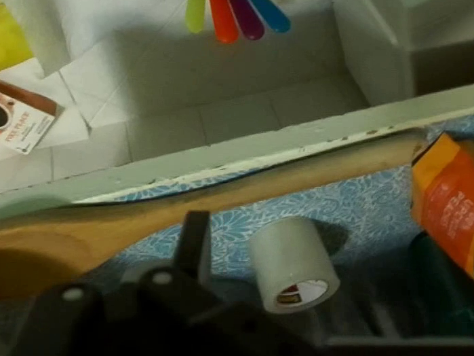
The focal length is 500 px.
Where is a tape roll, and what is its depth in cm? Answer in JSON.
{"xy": [297, 278], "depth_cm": 33.7}
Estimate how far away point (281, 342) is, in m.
0.087
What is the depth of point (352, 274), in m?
0.467
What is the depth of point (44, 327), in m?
0.098
